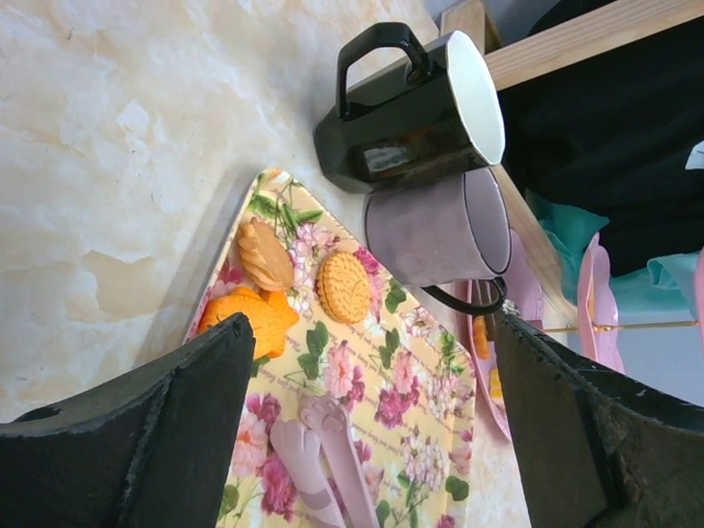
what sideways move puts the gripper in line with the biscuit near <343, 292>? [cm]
left: 1.9 cm
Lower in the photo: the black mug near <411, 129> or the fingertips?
the fingertips
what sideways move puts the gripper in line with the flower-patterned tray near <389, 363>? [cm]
right: 1.2 cm
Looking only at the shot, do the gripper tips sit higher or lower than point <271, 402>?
higher
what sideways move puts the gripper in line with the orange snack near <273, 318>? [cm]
left: 5.2 cm
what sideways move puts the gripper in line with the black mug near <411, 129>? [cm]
right: 2.3 cm
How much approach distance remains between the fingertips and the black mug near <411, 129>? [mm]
161 mm
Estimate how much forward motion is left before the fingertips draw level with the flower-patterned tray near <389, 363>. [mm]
91 mm
